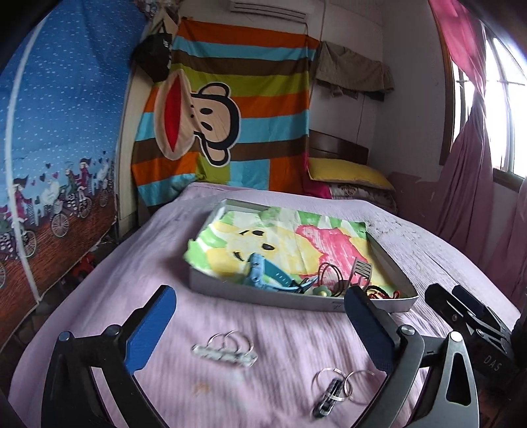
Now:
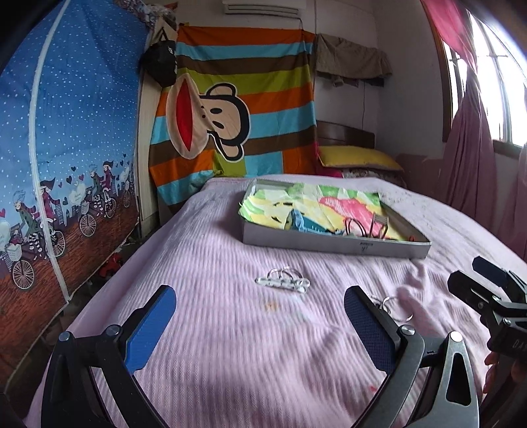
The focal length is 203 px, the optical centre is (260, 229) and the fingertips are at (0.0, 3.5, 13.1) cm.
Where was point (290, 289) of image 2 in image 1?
[232, 363]
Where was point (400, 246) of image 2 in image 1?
[380, 302]
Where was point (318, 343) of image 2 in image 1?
out of view
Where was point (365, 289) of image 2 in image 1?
[328, 360]
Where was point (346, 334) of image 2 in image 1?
[286, 427]
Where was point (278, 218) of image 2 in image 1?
[240, 254]
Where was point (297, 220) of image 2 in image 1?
[255, 272]
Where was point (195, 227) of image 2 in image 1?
[140, 263]
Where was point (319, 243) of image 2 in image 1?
[280, 300]
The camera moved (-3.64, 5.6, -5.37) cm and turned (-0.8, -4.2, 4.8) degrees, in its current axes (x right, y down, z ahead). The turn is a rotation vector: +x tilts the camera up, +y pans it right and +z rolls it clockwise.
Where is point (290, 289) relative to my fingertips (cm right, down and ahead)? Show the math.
Match in image 1: (232, 363)
Lens distortion: too large to triangulate
Estimated depth ≈ 21.2 cm
Right of the camera ≈ 3.3 cm
Down from the camera ≈ 6.5 cm
From the fingertips = (right, down, depth) − fingertips = (3.3, 6.5, 21.2) − (0.0, 3.5, 13.1) = (3.3, 3.0, 8.1) cm
Between the fingers? no
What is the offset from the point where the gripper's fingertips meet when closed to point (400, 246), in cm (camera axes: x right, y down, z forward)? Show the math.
Match in image 1: (380, 302)
Lens distortion: too large to triangulate
Estimated depth ≈ 27.1 cm
Right of the camera ≈ 22.6 cm
Down from the camera ≈ 2.7 cm
From the fingertips = (right, down, depth) − fingertips = (22.6, 2.7, 27.1) − (0.0, 3.5, 13.1) = (22.6, -0.8, 14.0) cm
Between the fingers? no
